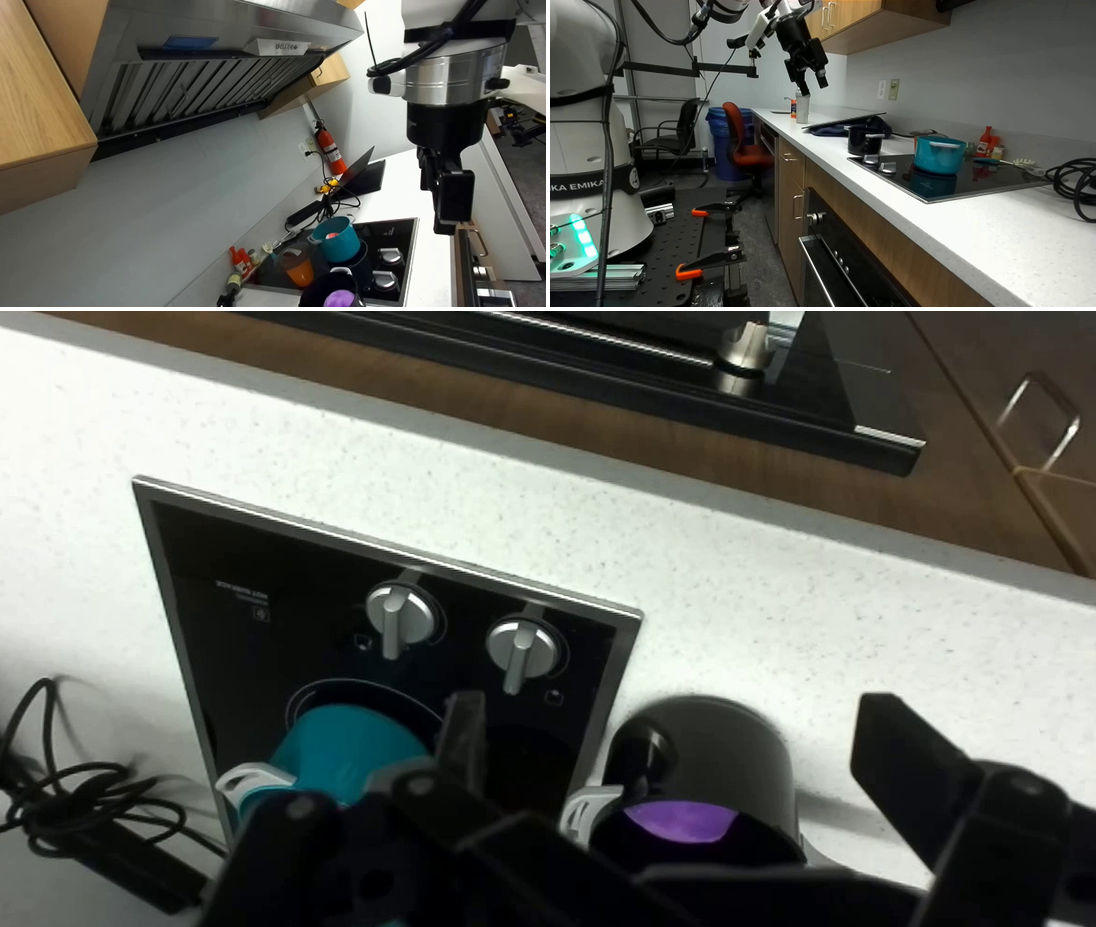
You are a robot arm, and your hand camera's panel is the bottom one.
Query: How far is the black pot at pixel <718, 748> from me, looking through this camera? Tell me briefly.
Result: Around 369 millimetres.
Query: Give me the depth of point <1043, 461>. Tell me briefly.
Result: Around 493 millimetres.
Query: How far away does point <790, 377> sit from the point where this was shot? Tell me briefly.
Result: 484 millimetres from the camera.
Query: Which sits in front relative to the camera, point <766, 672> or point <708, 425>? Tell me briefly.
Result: That's point <766, 672>.
